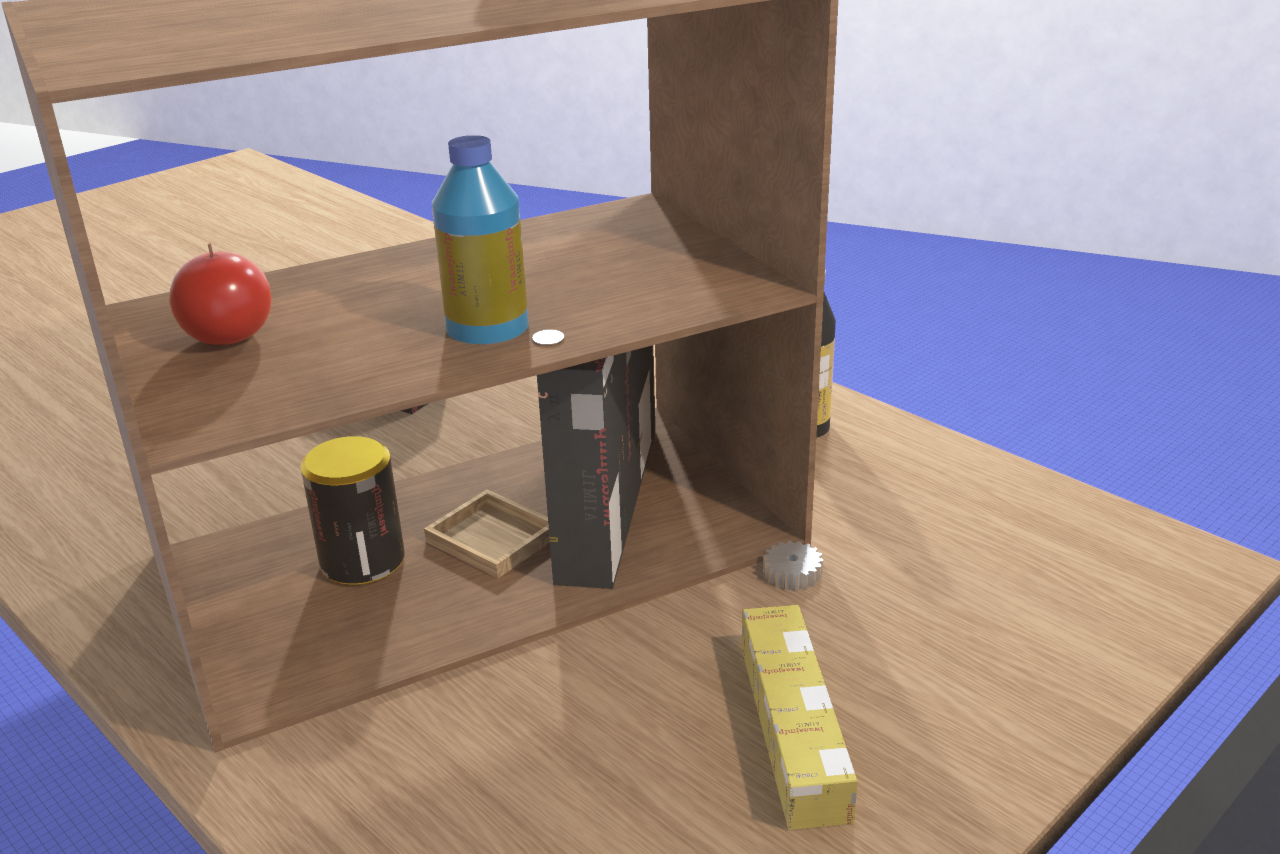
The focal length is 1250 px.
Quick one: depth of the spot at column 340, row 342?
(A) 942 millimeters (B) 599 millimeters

(A)

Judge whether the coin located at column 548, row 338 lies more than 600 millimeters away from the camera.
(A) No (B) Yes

(B)

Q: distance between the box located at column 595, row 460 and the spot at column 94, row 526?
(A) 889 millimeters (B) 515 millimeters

(B)

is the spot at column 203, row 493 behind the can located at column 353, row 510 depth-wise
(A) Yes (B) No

(A)

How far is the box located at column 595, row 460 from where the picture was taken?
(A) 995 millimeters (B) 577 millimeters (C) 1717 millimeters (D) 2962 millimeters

(A)

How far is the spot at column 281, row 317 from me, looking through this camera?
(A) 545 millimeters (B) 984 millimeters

(B)

